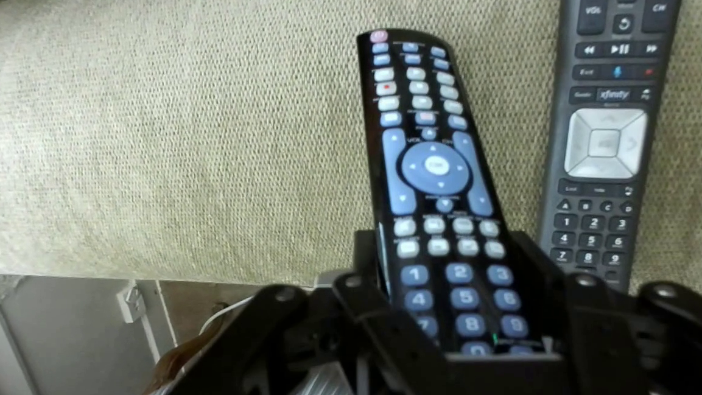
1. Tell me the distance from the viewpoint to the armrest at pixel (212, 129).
approximately 294 mm
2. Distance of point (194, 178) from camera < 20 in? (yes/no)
yes
